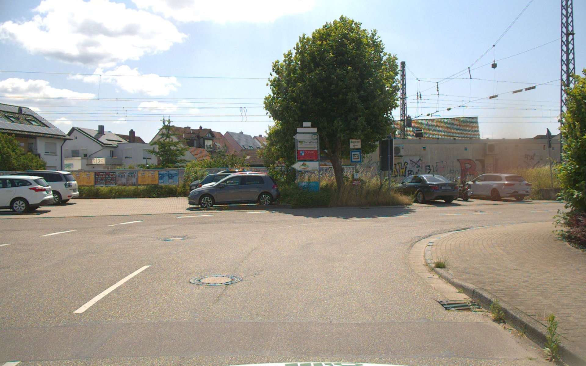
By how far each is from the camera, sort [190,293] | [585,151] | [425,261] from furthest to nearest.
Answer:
[585,151]
[425,261]
[190,293]

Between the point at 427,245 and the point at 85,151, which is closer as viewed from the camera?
the point at 427,245

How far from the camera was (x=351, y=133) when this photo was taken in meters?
23.7

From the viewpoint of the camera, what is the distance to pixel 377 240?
40.2 ft

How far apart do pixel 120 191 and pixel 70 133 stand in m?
49.5

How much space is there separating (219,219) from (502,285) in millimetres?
13448

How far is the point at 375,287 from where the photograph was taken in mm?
6885

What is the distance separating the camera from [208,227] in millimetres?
15872

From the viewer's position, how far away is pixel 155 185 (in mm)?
31320

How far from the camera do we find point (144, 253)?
10.5 meters

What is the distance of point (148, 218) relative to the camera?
742 inches

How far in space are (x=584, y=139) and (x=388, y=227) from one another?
6.61 metres

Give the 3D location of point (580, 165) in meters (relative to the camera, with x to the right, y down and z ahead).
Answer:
(5.91, -0.30, 10.32)

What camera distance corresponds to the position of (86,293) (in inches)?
267

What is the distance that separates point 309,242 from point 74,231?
7.82 metres

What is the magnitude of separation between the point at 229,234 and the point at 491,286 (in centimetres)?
857

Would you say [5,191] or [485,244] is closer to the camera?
[485,244]

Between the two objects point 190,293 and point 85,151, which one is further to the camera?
point 85,151

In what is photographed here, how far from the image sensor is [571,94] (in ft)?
34.7

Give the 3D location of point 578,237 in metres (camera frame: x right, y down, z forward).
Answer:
(6.05, 1.18, 10.62)

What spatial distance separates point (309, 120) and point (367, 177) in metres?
7.66

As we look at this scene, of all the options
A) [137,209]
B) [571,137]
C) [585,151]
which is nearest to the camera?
[585,151]

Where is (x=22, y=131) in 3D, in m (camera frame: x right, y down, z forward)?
(-30.65, -5.13, 54.77)
